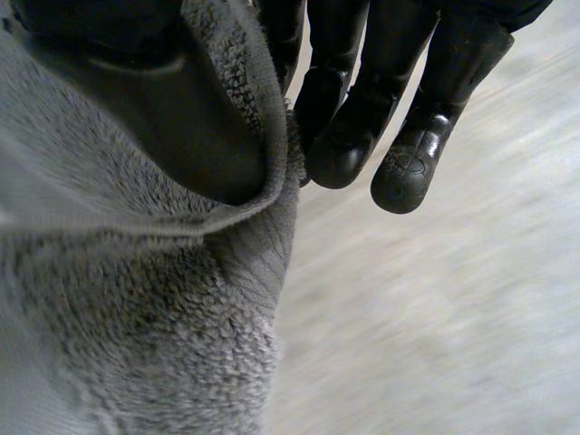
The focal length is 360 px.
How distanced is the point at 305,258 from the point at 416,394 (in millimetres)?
242

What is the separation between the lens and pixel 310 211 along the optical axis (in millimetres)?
567

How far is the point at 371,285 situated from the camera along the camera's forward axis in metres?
0.530

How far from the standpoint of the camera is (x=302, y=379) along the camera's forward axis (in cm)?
49.2

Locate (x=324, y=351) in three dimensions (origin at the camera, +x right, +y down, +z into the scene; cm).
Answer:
(5.4, 19.4, 50.7)

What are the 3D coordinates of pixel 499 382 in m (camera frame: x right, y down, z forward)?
(0.289, 0.228, 0.479)

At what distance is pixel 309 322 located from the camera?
1.710 ft

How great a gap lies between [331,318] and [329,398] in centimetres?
10.6

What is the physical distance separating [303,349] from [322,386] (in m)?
0.055

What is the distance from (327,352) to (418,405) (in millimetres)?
139

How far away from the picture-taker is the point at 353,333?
51.4 centimetres

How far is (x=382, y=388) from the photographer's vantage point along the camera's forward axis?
489 millimetres

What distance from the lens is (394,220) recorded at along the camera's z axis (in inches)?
21.50

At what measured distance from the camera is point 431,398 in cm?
48.5

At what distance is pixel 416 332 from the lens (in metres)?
0.507

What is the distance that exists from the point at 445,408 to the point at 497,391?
7.4cm

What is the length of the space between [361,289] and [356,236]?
79mm

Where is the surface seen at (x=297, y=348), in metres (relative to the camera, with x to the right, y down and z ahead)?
(0.016, 0.191, 0.507)
